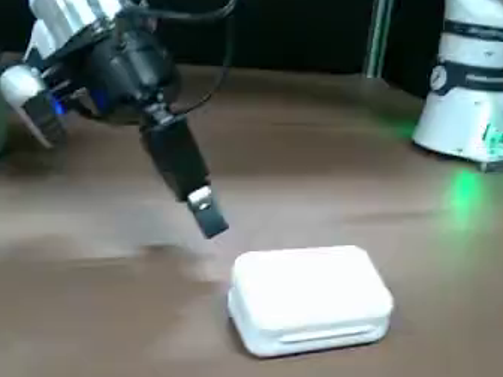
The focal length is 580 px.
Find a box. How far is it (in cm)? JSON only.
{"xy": [310, 296], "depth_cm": 40.9}
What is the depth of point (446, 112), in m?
0.91
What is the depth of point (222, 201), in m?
0.65
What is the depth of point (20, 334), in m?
0.39
